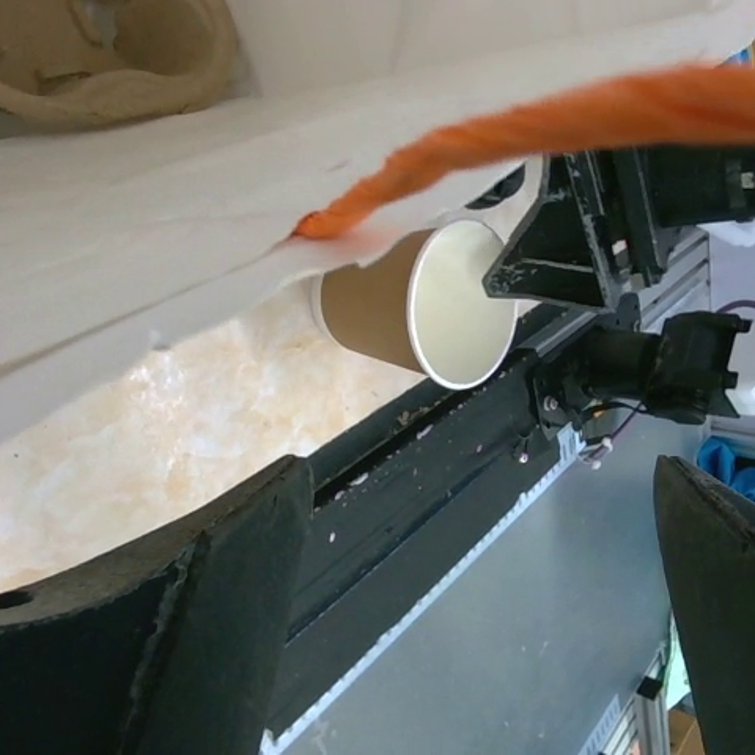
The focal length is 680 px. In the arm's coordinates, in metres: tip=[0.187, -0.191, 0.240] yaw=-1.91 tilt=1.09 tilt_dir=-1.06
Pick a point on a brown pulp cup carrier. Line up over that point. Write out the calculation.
Brown pulp cup carrier: pixel (11, 54)
Spot straight below the gripper: (63, 375)
Error right in the picture ≈ -0.016 m
Error up in the picture ≈ 0.124 m
Picture right, in the arm's axes = (cos(yaw), sin(yaw)) = (cos(-1.91), sin(-1.91)) = (-0.333, -0.943)
Picture up, in the arm's axes = (-sin(yaw), cos(yaw)) = (0.943, -0.333)
Move = error right × picture right + error up × picture up = -0.016 × (-0.333, -0.943) + 0.124 × (0.943, -0.333) = (0.122, -0.026) m
Target = tip + move = (0.187, -0.191) + (0.122, -0.026) = (0.309, -0.217) m
Distance to move = √(0.122² + (-0.026)²) = 0.125 m
Lined up before the move (within 0.02 m)? 0.125 ≥ 0.02, so no
